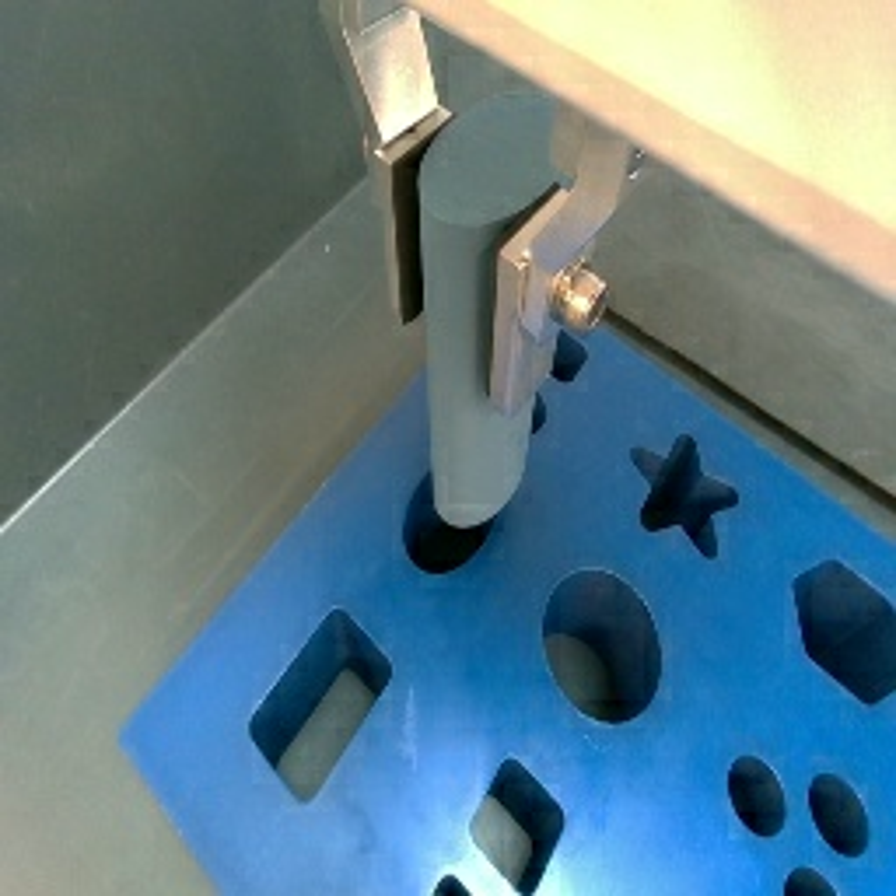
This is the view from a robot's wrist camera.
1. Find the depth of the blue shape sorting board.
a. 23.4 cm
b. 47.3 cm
a. 23.4 cm
